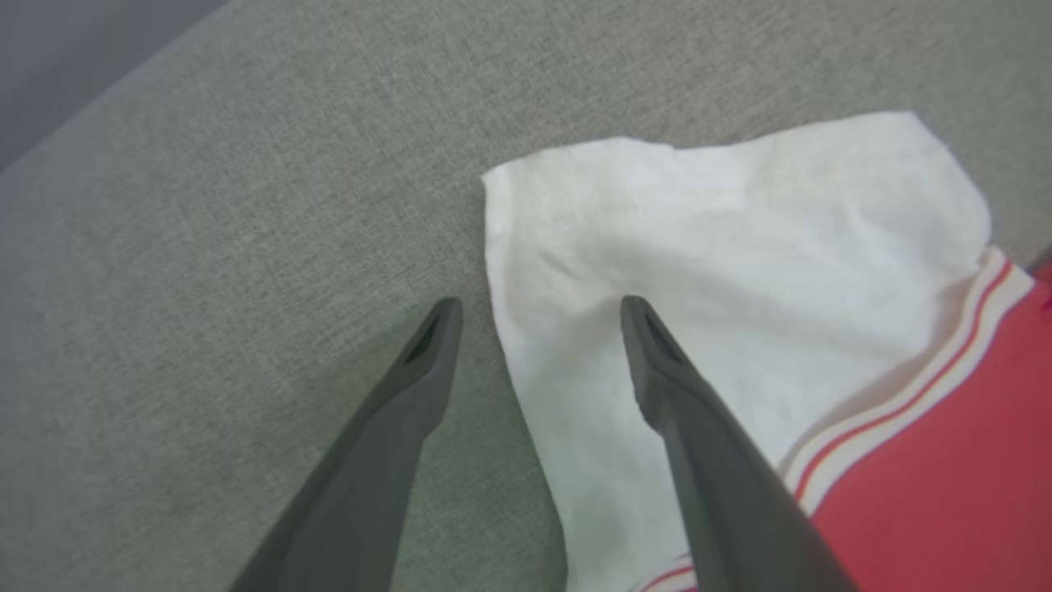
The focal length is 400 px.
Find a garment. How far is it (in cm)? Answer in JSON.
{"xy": [794, 239], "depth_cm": 10.5}
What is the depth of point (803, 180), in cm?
10.4
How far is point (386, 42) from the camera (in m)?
0.107
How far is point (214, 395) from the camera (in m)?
0.103
